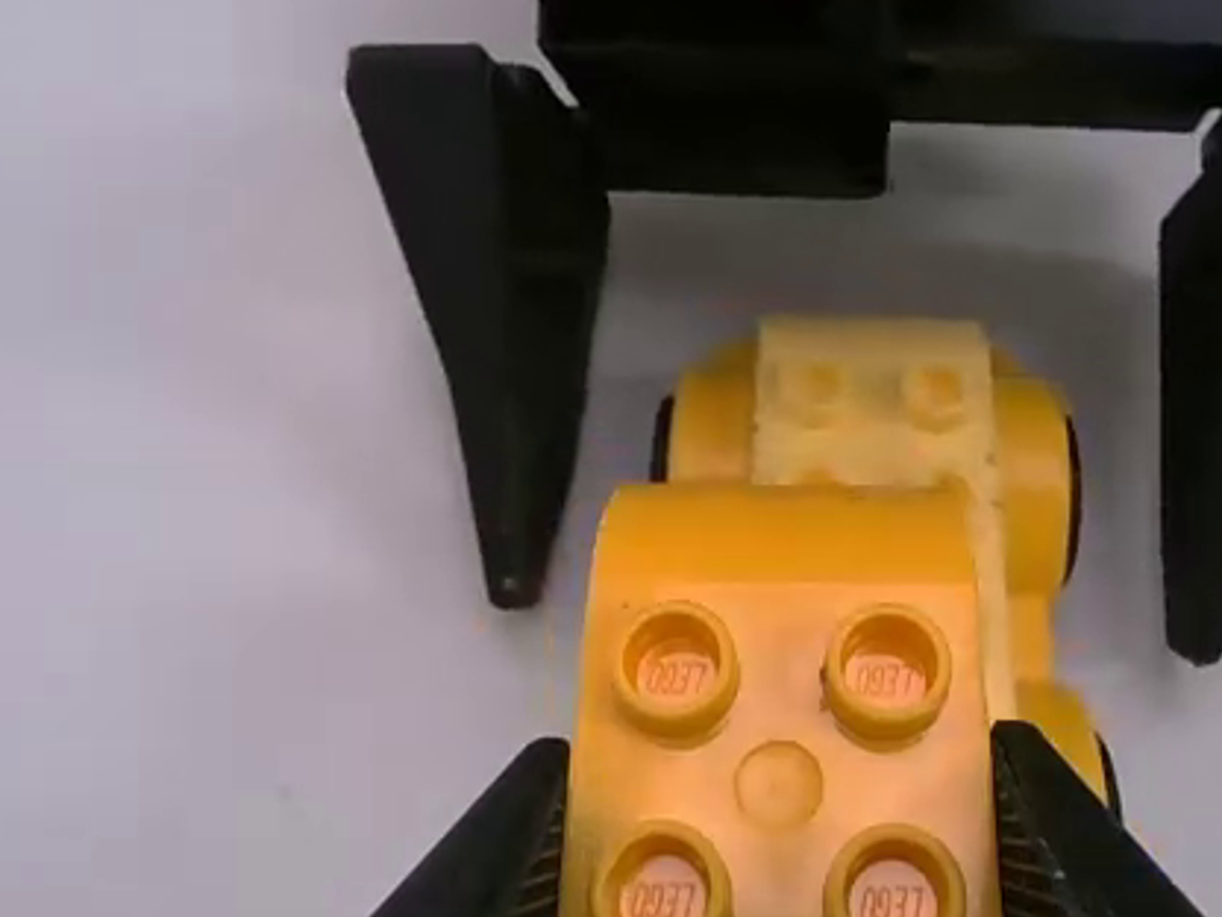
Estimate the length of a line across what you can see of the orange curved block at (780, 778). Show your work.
True size ≈ 3.1 cm
Endpoints: (571, 778), (991, 778)
Apparent size = 991 - 571 = 420 px
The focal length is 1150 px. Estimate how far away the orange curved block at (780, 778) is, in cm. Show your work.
Depth = focal length * true size / apparent size = 1150 * 3.1 / 420 = 8.5 cm
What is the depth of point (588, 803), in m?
0.084
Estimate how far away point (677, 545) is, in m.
0.096
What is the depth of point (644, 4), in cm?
15.7
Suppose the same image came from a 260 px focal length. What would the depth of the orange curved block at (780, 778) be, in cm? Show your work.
Depth = focal length * true size / apparent size = 260 * 3.1 / 420 = 1.9 cm
